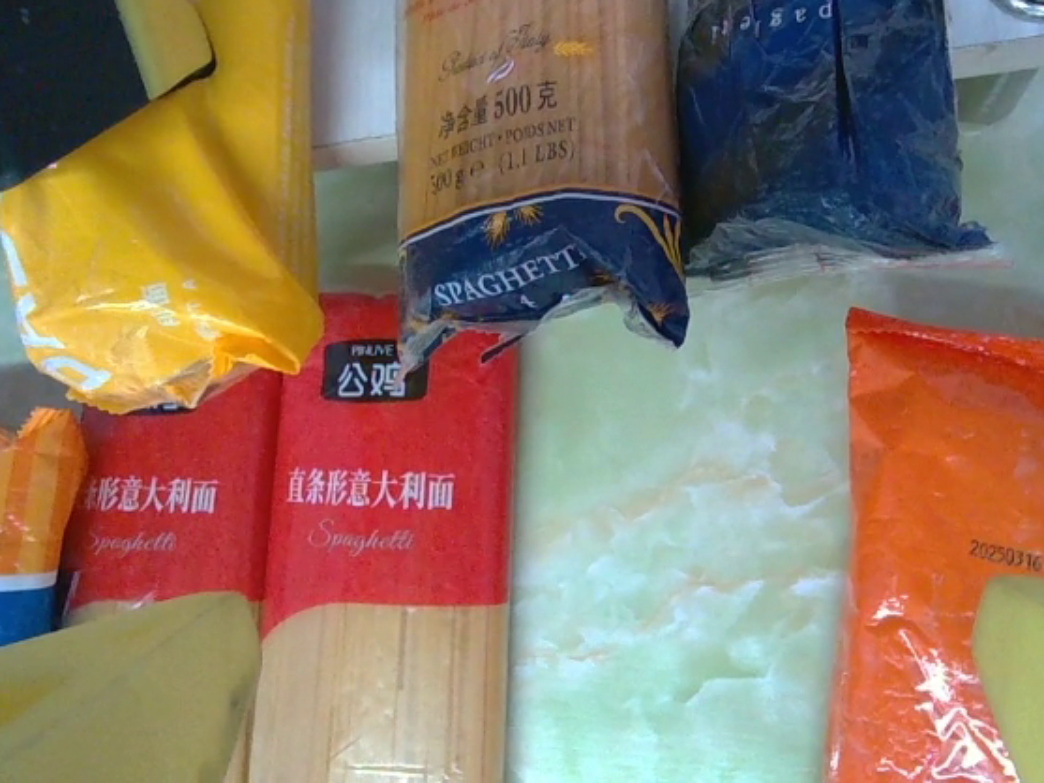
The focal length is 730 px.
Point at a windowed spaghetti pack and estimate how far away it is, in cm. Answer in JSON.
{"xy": [540, 154], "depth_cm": 16.7}
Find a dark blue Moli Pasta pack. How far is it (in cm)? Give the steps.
Location: (818, 122)
Opposite edges: (680, 81), (949, 71)
Size in pixels = √((949 − 680)² + (81 − 71)²) = 269 px
True size ≈ 6.0 cm
Depth = focal length × true size / size in pixels = 730 × 6.0 / 269 = 16.3 cm
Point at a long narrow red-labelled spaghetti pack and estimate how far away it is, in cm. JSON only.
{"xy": [385, 604], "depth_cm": 23.0}
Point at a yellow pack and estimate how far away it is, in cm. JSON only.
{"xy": [160, 250], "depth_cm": 17.7}
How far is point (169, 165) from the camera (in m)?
0.18
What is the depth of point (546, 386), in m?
0.26
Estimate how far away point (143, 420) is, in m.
0.26
